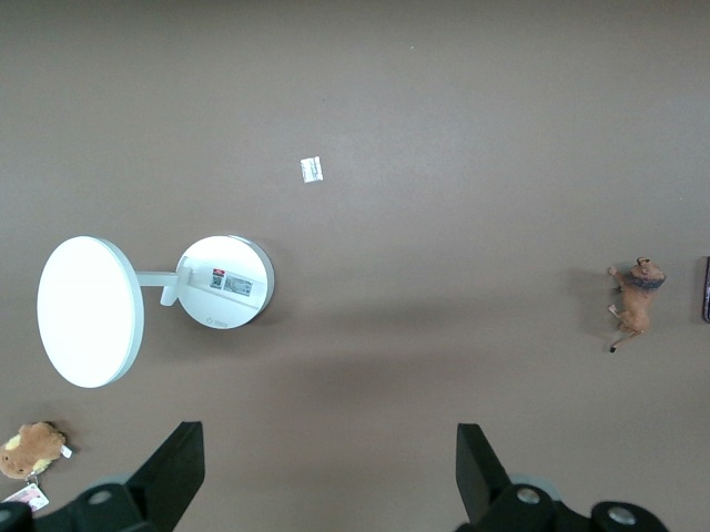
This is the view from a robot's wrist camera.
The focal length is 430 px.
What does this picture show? It shows a robot gripper over a grey-brown surface holding a white two-disc stand, a brown plush toy, a small white scrap and a toy animal figure.
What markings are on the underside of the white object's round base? Small printed labels, dark and grey
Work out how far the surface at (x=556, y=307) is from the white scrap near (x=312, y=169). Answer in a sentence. A straight line from the surface at (x=556, y=307) to the white scrap near (x=312, y=169) would be 0.363 m long.
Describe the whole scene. A few items are spread out on a plain grey-brown surface, with two dark gripper fingers reaching in from the bottom. On the left are a white object with two round discs joined by an arm and a brown plush toy with a tag, and a small white scrap lies near the upper middle. On the right is a tan animal figurine lying on its side, with the edge of a dark object just in view beside it.
